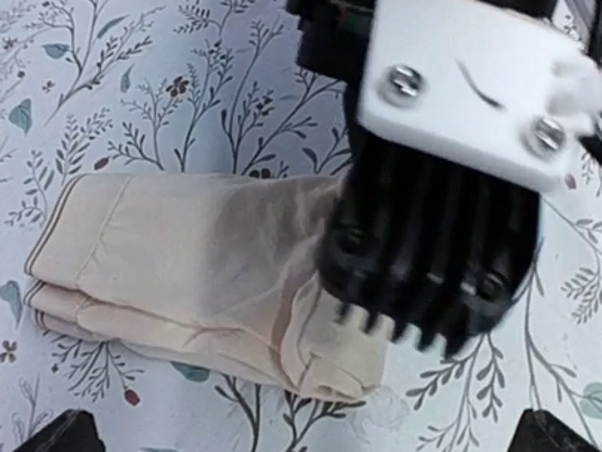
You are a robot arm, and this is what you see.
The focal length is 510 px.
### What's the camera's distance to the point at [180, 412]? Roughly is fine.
roughly 20 centimeters

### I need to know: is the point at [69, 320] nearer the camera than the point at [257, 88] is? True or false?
true

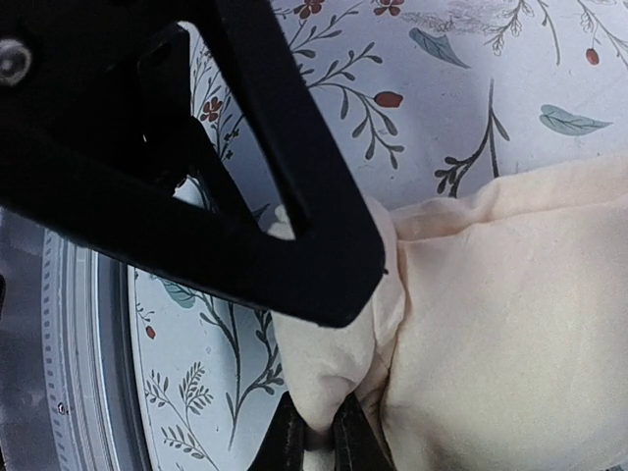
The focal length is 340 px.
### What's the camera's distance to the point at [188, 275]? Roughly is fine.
roughly 4 centimeters

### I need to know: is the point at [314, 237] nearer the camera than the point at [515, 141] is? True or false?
true

